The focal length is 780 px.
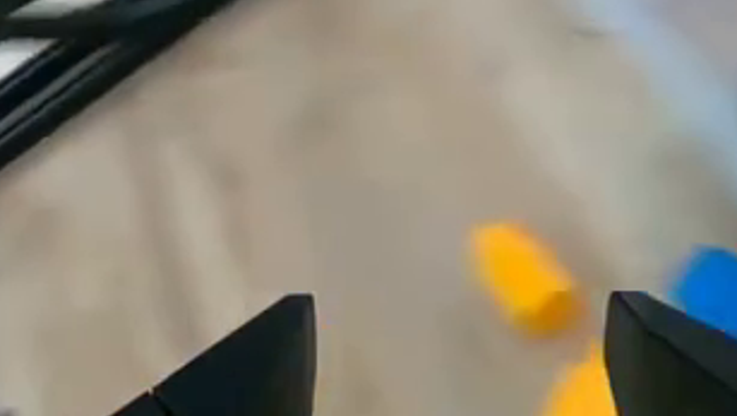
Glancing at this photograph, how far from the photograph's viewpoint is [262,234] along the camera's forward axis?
50.9 cm

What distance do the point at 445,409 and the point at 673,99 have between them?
207 millimetres

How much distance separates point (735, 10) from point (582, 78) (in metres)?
0.090

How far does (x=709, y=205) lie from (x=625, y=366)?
32.4cm

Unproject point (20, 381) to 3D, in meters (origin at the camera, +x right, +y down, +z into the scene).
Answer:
(-0.246, 0.122, 0.555)

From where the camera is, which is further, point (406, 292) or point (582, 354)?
point (406, 292)

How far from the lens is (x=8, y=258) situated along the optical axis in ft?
2.012

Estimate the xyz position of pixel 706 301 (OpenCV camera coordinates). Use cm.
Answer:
(15.1, 4.2, 34.3)

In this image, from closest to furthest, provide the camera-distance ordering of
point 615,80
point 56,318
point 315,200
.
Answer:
point 615,80 → point 315,200 → point 56,318

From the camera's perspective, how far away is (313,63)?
550 millimetres

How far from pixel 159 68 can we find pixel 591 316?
39.9cm

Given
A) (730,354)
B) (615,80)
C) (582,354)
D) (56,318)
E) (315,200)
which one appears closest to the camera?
(730,354)

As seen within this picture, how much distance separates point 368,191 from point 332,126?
6.0cm

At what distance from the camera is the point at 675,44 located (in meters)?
0.431

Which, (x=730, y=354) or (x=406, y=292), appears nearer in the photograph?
(x=730, y=354)

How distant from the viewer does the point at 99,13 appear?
59.2 centimetres

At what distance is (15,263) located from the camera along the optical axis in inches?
23.98

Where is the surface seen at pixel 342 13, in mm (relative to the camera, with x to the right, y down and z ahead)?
(-19, -140, 556)

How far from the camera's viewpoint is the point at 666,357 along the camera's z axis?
0.278ft

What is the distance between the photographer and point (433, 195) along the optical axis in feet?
1.517

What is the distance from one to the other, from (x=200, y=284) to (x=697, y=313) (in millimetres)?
309

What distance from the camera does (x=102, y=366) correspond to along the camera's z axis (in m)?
0.526

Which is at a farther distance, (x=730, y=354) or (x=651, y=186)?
(x=651, y=186)
